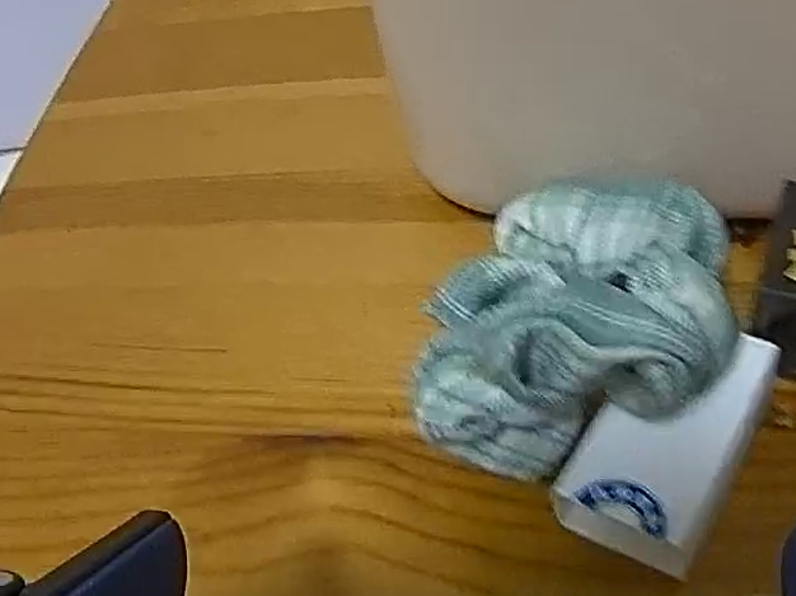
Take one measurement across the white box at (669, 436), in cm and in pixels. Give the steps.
Physical size ≈ 3.3 cm
Endpoints: (604, 407), (738, 467)
Size in the image = √((738 − 604)² + (467 − 407)²) = 147 px
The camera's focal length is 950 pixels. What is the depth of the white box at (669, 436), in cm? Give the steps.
Depth = focal length × physical size ÷ size in the image = 950 × 3.3 ÷ 147 = 21.3 cm
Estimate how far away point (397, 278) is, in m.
0.27
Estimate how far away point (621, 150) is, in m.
0.24
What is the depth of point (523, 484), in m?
0.22
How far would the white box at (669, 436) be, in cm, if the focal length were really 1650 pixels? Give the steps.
Depth = focal length × physical size ÷ size in the image = 1650 × 3.3 ÷ 147 = 37.0 cm
